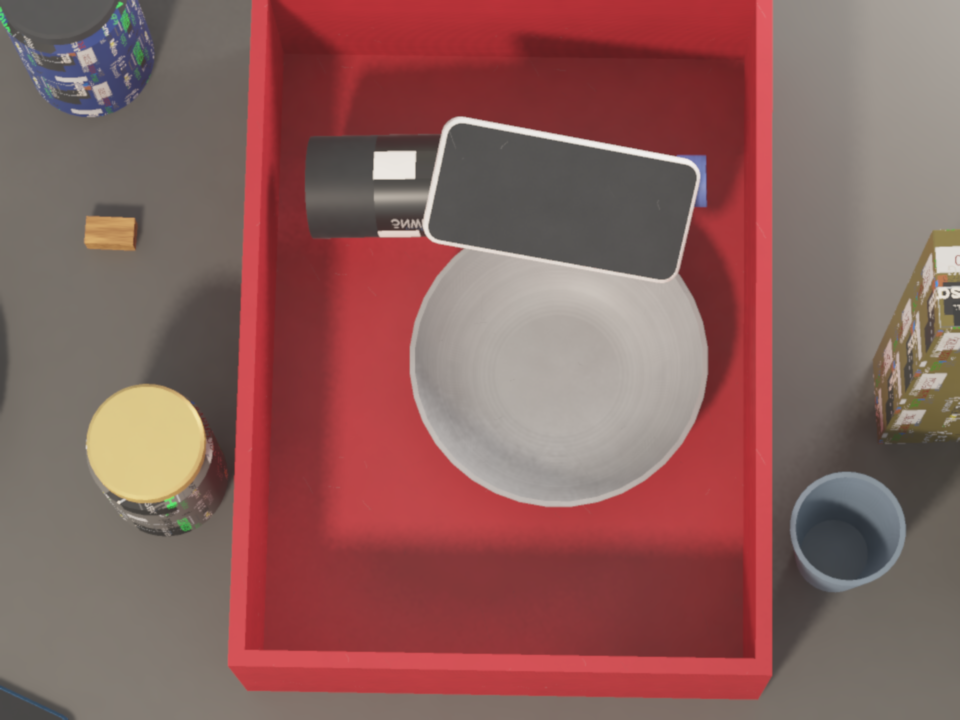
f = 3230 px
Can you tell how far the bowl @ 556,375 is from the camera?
6.3 feet
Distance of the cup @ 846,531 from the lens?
6.3 feet
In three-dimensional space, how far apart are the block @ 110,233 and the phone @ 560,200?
0.9 feet
